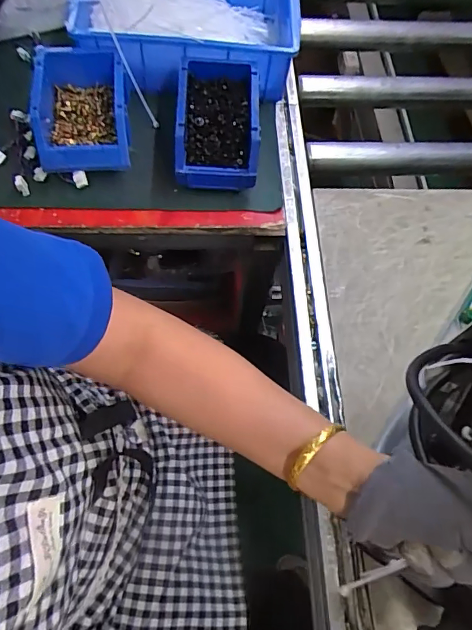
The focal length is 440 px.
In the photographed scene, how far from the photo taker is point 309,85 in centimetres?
74.9

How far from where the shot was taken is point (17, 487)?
11.19 inches

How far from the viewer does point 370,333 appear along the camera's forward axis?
531 mm

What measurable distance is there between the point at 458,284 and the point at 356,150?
0.262m

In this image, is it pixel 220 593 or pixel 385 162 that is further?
pixel 385 162

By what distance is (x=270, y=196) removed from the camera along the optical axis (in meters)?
0.575

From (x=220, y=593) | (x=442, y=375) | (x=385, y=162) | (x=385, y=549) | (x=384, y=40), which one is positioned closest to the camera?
(x=385, y=549)

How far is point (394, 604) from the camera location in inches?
16.13

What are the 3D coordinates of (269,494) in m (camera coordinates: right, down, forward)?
(0.072, 0.385, 0.952)

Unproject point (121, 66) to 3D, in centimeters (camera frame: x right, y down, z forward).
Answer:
(-14.4, -31.1, 55.8)

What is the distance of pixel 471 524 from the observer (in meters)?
0.282

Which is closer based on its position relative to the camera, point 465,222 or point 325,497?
point 325,497

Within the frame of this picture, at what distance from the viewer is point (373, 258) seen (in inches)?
22.78

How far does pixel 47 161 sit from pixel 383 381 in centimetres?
48.0

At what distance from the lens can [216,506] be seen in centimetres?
65.6

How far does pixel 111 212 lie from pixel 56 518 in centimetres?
36.2

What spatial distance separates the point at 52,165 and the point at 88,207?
0.064m

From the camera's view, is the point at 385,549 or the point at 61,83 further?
the point at 61,83

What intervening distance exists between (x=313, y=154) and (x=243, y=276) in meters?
0.246

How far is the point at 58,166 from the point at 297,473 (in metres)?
0.459

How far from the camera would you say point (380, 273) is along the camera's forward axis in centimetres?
57.0

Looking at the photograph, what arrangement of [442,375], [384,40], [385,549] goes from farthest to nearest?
[384,40]
[442,375]
[385,549]

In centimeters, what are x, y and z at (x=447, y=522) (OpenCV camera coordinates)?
(13.5, 13.2, 28.3)
